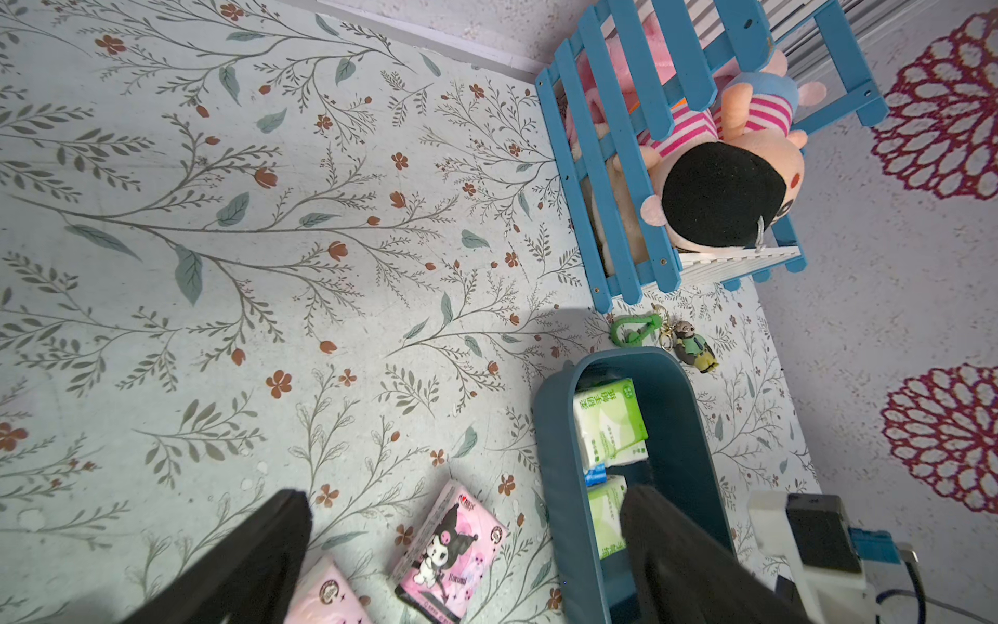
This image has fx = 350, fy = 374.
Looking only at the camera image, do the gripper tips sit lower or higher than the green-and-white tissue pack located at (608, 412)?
lower

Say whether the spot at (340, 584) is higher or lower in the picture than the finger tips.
lower

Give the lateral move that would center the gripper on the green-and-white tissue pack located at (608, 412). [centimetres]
right by 11.4

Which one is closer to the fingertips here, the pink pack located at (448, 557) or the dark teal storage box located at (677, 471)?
pink pack

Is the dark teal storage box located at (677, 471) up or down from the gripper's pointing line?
down

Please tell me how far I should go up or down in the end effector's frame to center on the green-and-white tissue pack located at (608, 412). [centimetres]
down by 11.9

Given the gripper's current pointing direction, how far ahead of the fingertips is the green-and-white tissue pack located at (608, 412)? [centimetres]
16.5

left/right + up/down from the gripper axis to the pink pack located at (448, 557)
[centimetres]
left by 1.8 / down by 16.4

